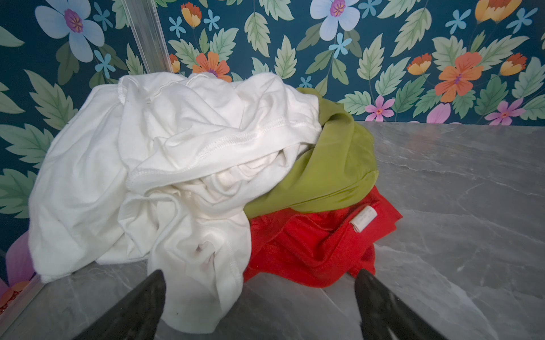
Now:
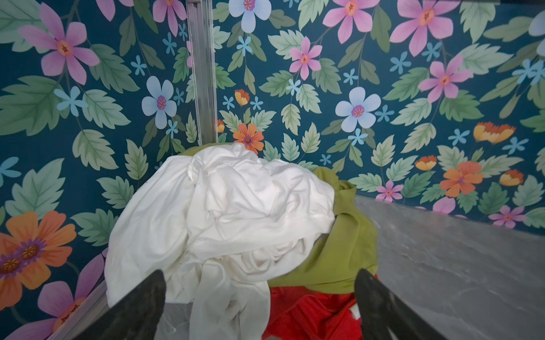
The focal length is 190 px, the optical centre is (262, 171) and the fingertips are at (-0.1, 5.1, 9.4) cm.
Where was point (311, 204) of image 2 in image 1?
[290, 112]
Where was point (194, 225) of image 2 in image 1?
[132, 156]
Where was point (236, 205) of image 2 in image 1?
[185, 120]
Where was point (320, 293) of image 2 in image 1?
[312, 212]
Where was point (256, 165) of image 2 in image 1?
[214, 79]
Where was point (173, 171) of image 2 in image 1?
[101, 102]
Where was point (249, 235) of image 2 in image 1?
[209, 155]
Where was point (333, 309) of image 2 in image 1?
[330, 227]
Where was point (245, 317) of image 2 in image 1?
[222, 258]
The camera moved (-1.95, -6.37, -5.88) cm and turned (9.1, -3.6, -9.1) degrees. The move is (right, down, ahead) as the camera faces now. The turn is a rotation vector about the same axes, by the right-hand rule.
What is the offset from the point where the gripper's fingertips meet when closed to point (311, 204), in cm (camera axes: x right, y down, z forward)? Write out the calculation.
In image 1: (290, 112)
Lens distortion: small, but non-square pixels can throw off triangulation
Depth by eye ≈ 27.9 cm
Right of the camera ≈ 7.2 cm
Down from the camera ≈ 4.6 cm
Offset = (right, down, depth) - fingertips = (7.2, 4.6, 27.9) - (-0.1, 5.1, 9.4) = (7.3, -0.5, 18.5) cm
Between the fingers? no
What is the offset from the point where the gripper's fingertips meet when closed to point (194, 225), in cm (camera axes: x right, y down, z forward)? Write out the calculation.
In image 1: (132, 156)
Lens distortion: small, but non-square pixels can throw off triangulation
Depth by eye ≈ 23.2 cm
Right of the camera ≈ -8.2 cm
Down from the camera ≈ 6.1 cm
Offset = (right, down, depth) - fingertips = (-8.2, 6.1, 23.2) - (-0.1, 5.1, 9.4) = (-8.1, 1.0, 13.8) cm
Between the fingers? no
